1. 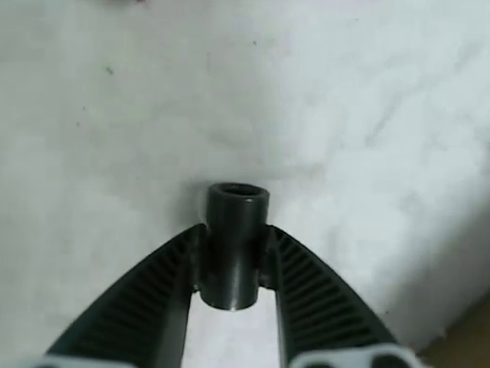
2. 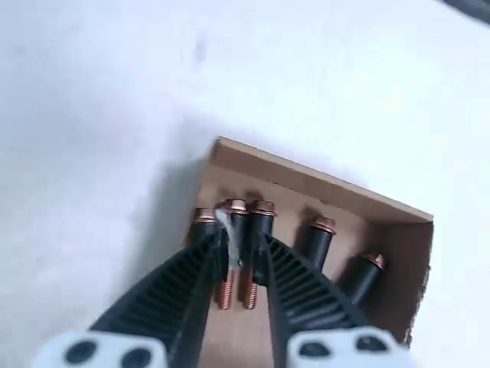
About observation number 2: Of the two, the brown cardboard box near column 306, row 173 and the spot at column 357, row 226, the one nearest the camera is the brown cardboard box near column 306, row 173.
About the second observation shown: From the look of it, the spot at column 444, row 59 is 0.291 meters from the camera.
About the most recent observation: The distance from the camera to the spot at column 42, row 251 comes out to 0.212 meters.
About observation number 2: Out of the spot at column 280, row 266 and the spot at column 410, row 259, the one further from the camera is the spot at column 410, row 259.
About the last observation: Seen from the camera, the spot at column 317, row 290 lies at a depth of 0.098 meters.
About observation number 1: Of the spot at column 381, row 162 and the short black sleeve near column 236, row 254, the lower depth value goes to the short black sleeve near column 236, row 254.
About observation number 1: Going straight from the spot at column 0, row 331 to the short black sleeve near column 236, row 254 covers 0.100 meters.
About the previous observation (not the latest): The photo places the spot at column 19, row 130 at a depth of 0.135 meters.
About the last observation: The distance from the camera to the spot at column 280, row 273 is 0.106 meters.
